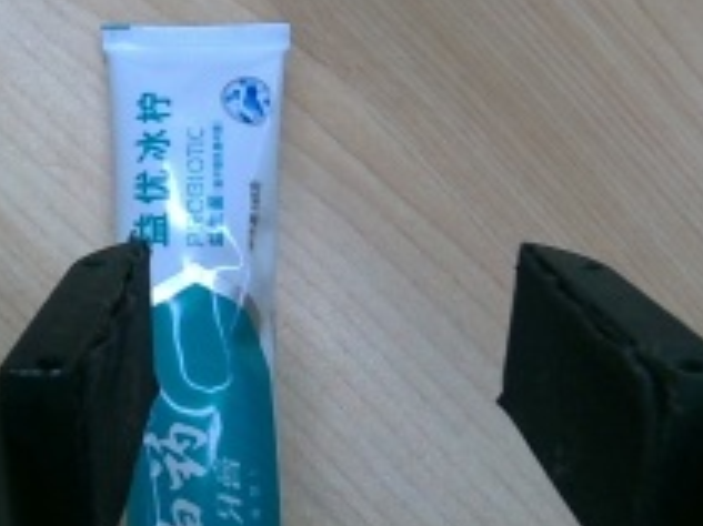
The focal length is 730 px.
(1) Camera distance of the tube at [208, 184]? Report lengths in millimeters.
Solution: 159
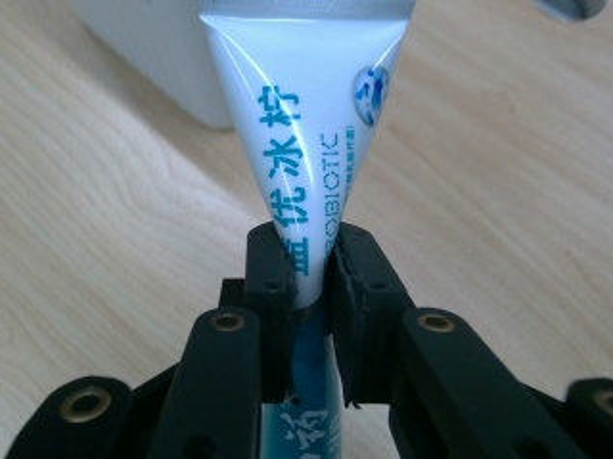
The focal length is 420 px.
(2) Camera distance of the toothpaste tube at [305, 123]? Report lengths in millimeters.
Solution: 78
